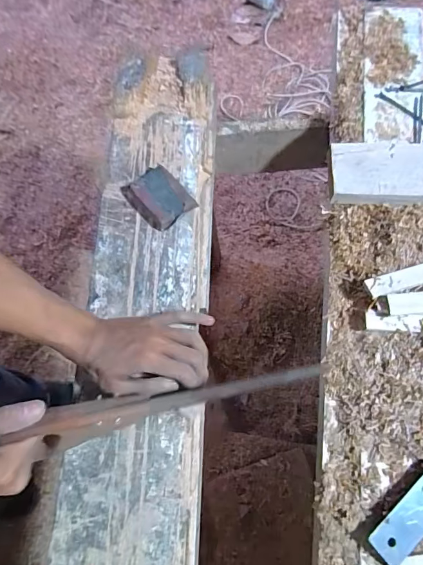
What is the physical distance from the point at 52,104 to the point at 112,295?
4.041 ft

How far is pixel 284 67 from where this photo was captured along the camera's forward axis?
1.393 meters

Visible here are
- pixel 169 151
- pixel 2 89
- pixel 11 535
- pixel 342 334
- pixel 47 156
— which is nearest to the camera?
pixel 342 334

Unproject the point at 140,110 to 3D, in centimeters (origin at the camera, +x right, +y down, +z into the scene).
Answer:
(-9.7, -24.1, 56.1)

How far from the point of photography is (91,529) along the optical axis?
379mm

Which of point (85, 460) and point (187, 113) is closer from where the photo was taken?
point (85, 460)

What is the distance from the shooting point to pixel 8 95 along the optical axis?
147.4 centimetres

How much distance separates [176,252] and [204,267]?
4.4 centimetres

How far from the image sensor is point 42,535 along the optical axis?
2.977ft

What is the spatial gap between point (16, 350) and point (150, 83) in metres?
0.823

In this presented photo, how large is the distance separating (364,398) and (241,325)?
1.594ft

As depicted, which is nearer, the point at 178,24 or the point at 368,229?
the point at 368,229

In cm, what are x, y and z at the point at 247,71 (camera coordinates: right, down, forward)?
(13.8, -75.1, 139.3)

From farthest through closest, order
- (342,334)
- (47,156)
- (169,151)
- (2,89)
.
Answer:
(2,89) → (47,156) → (169,151) → (342,334)

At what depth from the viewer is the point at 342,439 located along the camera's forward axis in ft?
1.295

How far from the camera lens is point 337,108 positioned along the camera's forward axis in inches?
21.70

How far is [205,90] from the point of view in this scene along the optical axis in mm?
554

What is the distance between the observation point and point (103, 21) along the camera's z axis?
5.357 feet

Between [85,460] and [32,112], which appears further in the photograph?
[32,112]

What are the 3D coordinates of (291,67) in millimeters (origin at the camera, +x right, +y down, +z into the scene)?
(296, -768, 1383)

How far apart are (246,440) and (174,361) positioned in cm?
46.3

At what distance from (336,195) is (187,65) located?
0.299m

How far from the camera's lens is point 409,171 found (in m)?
0.458
